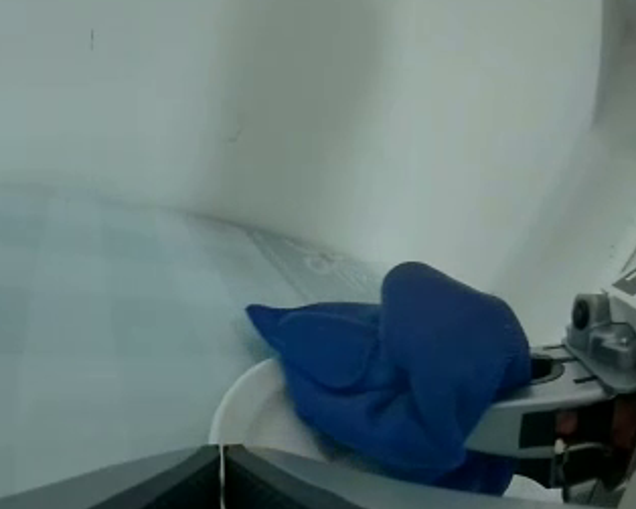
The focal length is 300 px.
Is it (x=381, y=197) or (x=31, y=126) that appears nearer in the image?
(x=31, y=126)

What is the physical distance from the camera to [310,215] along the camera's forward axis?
47.7cm

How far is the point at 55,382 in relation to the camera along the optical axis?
4.03 inches

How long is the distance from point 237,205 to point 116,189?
159 millimetres

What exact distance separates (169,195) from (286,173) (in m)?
0.162

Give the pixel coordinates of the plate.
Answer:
(248, 408)

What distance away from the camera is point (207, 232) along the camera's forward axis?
1.134 ft

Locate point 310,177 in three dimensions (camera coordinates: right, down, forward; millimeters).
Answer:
(-8, -110, 445)

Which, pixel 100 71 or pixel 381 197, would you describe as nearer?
pixel 100 71

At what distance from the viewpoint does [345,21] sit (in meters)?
0.354

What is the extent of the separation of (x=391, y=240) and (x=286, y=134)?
0.306 metres

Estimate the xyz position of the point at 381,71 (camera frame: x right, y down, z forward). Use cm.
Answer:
(9.9, -25.3, 42.0)

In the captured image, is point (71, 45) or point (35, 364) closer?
point (35, 364)

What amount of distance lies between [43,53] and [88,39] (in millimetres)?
45

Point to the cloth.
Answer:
[414, 361]

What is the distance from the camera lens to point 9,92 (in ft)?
0.592

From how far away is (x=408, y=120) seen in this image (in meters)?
0.491

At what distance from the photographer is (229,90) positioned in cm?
32.2

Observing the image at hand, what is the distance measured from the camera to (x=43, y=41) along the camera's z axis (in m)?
0.183
